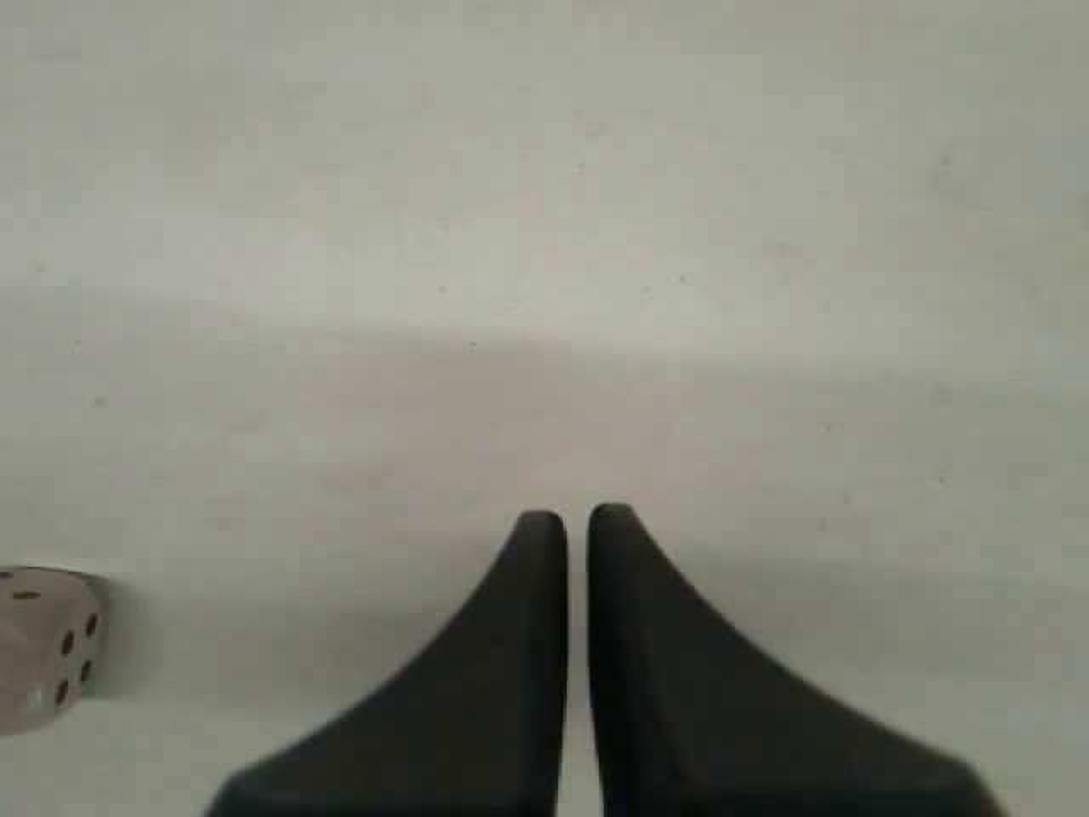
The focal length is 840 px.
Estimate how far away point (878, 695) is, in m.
0.225
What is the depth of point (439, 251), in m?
0.212
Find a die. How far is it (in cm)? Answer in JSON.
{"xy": [51, 611], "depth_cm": 18.9}
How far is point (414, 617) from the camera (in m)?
0.215
